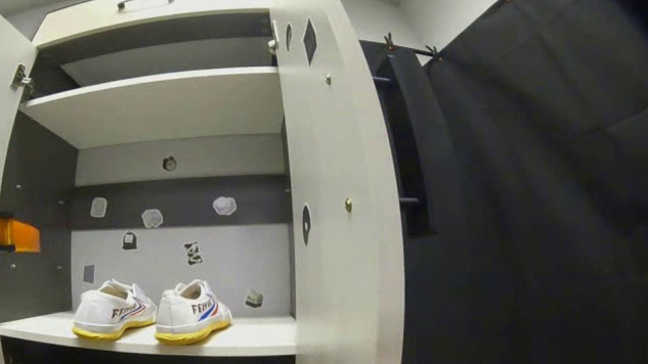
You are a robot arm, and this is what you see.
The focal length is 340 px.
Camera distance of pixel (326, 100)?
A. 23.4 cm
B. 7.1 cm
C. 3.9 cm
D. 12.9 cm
A
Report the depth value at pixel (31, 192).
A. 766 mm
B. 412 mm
B
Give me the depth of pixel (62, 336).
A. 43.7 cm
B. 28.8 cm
B
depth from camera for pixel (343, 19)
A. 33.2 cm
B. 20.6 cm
B
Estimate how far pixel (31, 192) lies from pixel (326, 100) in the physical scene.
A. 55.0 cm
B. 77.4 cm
A
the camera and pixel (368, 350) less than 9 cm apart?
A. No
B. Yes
A
